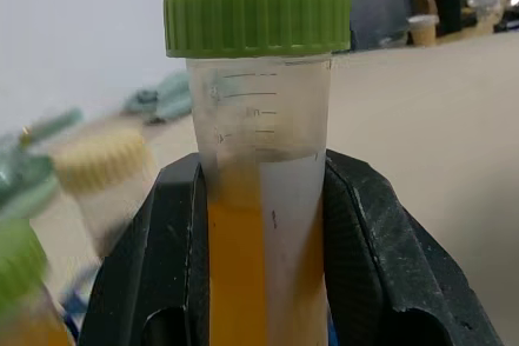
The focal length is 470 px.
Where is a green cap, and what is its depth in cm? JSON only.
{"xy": [257, 17], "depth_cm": 6.9}
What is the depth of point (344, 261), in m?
0.073
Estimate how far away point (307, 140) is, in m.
0.079
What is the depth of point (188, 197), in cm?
7.8
